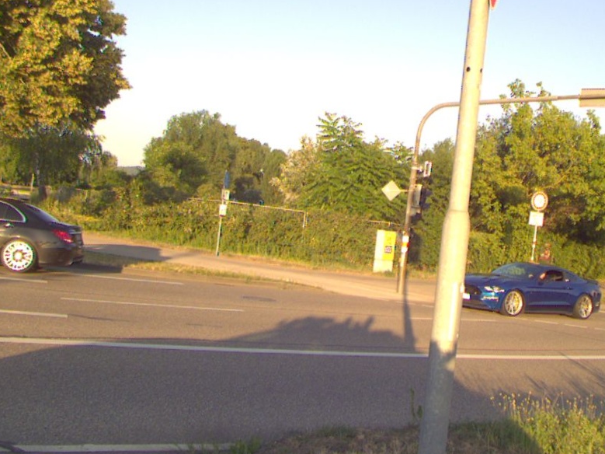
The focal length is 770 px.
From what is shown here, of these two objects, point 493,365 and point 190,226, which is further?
point 190,226

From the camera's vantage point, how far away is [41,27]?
18.6m

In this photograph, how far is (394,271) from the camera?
27287 mm

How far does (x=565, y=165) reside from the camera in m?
32.9

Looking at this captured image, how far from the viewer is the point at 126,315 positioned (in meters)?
11.3

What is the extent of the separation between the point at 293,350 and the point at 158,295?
5614 millimetres

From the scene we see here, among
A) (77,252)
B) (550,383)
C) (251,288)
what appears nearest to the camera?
(550,383)

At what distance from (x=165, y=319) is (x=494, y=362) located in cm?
480

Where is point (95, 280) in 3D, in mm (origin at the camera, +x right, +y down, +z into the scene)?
(-4271, 1078, 16372)

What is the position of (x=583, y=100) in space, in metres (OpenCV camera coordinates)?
(7.15, -3.08, 18.97)

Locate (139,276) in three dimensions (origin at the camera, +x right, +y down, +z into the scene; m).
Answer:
(-3.89, 1.15, 18.81)

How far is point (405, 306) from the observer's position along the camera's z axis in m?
18.4

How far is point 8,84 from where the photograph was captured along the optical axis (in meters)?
19.7

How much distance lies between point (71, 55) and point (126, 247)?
7.48 m

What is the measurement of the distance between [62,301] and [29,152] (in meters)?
38.6

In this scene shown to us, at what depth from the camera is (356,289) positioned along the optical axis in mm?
21825

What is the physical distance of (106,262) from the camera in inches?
765

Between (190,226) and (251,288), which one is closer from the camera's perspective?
(251,288)

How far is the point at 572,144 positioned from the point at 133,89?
18.3 metres

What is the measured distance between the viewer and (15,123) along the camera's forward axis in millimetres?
20626

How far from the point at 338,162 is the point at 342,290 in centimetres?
1206

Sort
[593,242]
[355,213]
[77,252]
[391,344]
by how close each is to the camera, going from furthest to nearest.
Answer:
[593,242], [355,213], [77,252], [391,344]

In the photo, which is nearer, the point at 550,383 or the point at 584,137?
the point at 550,383
